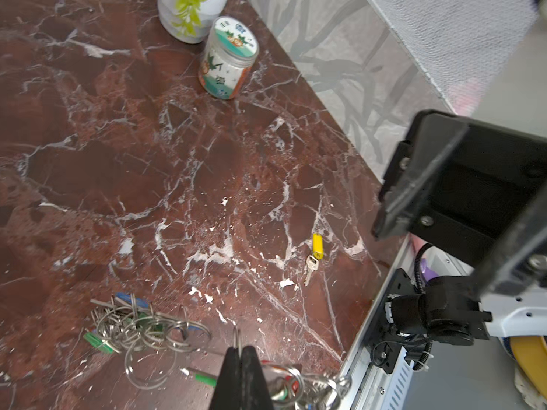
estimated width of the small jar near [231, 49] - 81 millimeters
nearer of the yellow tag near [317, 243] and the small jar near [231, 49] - The small jar
